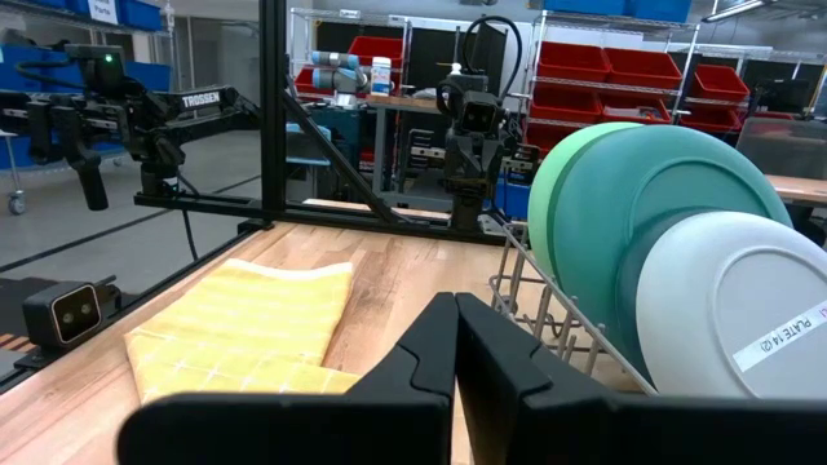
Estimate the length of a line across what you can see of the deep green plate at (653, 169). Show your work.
Actual size ~ 21.7 cm
Edges: (560, 285), (733, 149)
Apparent size = sqrt((733 - 560)**2 + (285 - 149)**2) = 220 px
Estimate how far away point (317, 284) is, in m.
0.529
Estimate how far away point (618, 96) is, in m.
3.456
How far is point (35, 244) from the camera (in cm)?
245.7
